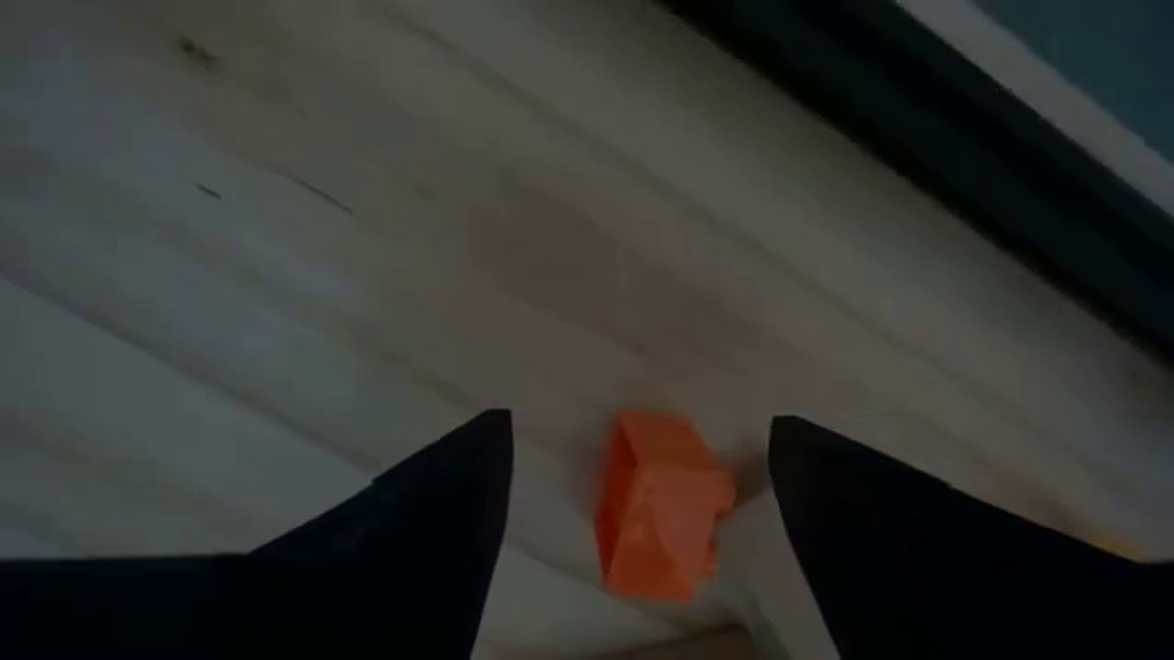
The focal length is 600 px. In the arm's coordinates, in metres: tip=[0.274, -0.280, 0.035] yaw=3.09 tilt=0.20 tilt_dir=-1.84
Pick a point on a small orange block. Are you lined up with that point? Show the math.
Small orange block: at (666, 501)
Spot straight below the gripper: (626, 377)
Offset right in the image ≈ 0.006 m
Offset up in the image ≈ -0.021 m
Image right, in the arm's axes = (cos(yaw), sin(yaw)) = (cos(3.09), sin(3.09)) = (-0.999, 0.052)
Image up, in the arm's axes = (-sin(yaw), cos(yaw)) = (-0.052, -0.999)
Move = offset right · image right + offset up · image up = 0.006 · (-0.999, 0.052) + (-0.021) · (-0.052, -0.999) = (-0.005, 0.021) m
New position = tip + move = (0.274, -0.280) + (-0.005, 0.021) = (0.269, -0.259) m
Length of the move = √((-0.005)² + 0.021²) = 0.022 m
Lined up (within 0.02 m)? 0.022 ≥ 0.02, so no
